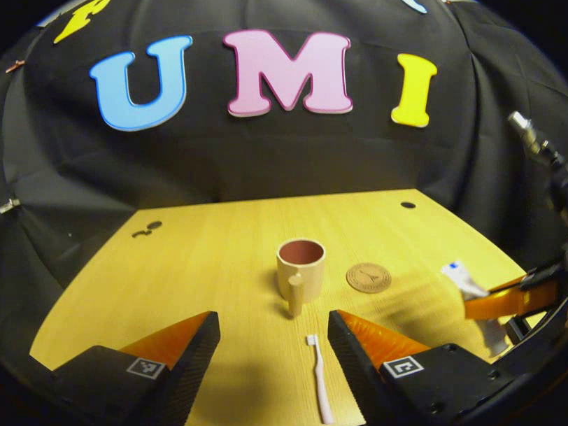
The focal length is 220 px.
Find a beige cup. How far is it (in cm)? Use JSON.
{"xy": [300, 251], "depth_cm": 37.5}
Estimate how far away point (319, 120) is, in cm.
58.6
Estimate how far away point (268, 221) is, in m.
0.625
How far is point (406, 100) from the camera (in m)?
0.537
